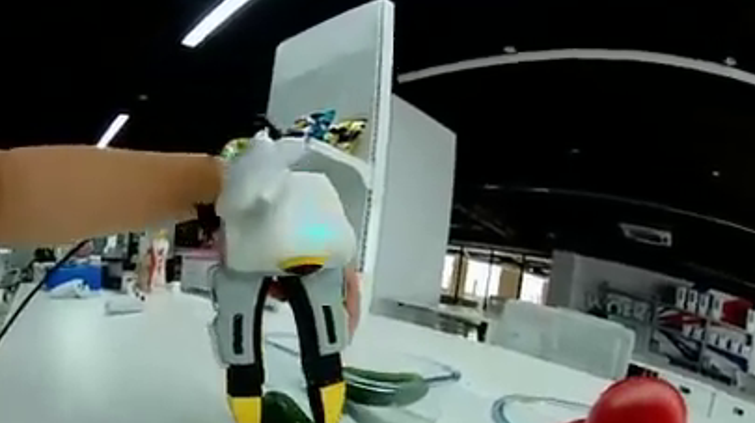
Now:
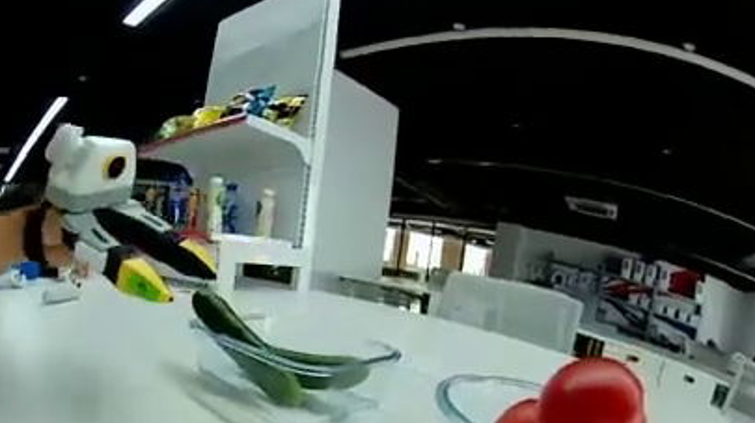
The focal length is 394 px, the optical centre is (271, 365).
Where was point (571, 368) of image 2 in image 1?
[619, 385]
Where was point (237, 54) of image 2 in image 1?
[295, 77]
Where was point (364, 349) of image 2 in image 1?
[424, 368]
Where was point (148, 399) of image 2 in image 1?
[209, 407]
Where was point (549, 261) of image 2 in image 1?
[604, 290]
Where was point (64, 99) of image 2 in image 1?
[125, 116]
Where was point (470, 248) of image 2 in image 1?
[527, 277]
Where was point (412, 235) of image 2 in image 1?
[471, 263]
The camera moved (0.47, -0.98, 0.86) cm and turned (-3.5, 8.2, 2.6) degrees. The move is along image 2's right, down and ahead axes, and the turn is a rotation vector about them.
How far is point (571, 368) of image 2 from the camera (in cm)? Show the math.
Same point in image 1: (619, 385)
Lens distortion: too large to triangulate
Depth ≈ 17.0 cm
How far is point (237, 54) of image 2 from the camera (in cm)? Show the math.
Same point in image 1: (295, 77)
Lens distortion: too large to triangulate
Depth ≈ 134.1 cm
